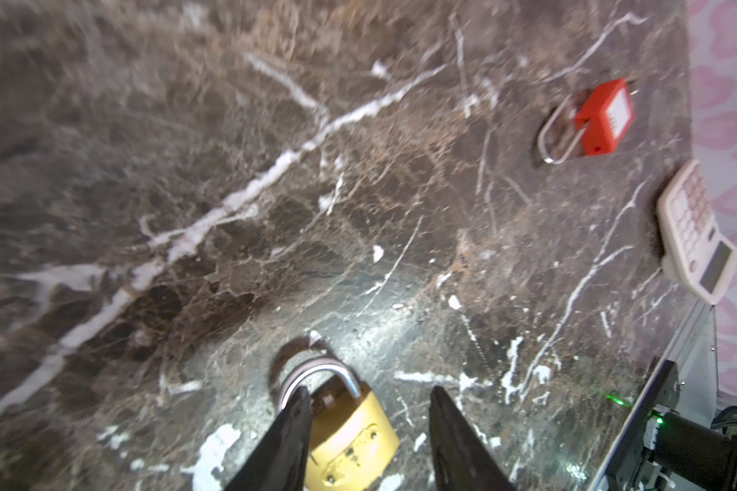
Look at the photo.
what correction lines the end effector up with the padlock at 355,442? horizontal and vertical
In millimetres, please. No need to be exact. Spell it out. Left five millimetres, down fifty-three millimetres.
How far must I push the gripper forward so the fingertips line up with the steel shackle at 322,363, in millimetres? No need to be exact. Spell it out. Thirty-one millimetres.
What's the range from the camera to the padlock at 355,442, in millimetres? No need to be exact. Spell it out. One hundred thirty-four millimetres.
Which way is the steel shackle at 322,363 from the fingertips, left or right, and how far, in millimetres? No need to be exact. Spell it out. Left twenty millimetres.
